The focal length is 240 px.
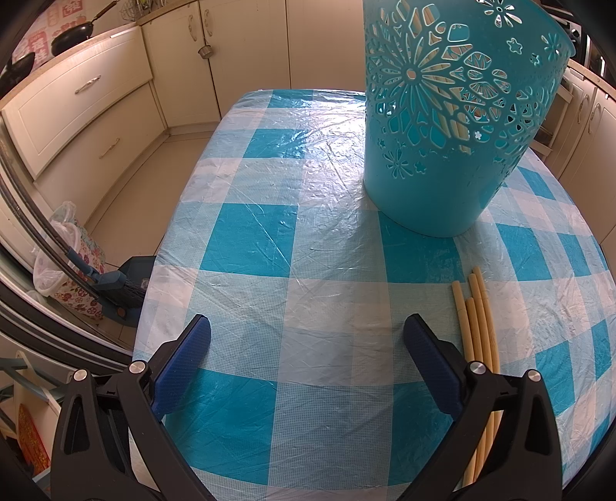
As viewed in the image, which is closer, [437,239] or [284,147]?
[437,239]

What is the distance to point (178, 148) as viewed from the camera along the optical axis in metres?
1.024

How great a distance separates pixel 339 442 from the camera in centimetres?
8.1

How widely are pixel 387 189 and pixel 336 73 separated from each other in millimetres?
901

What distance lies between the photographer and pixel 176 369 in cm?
7.4

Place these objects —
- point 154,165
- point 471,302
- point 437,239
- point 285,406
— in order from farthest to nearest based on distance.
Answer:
point 154,165
point 437,239
point 471,302
point 285,406

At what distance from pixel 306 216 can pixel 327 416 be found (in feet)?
0.392

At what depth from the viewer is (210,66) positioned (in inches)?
29.66

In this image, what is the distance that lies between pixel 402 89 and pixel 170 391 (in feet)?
0.523

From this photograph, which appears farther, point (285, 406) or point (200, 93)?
point (200, 93)

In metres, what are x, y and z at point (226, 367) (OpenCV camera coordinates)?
(-0.039, 0.058, 0.102)

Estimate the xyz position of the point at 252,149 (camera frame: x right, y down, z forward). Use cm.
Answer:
(-5.0, -9.4, 20.2)

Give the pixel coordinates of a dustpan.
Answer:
(127, 281)

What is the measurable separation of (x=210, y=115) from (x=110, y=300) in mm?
988

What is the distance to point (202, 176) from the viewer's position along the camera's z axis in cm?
18.3

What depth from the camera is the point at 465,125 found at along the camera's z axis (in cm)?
7.5

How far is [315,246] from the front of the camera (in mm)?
143

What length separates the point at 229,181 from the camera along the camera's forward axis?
0.178m
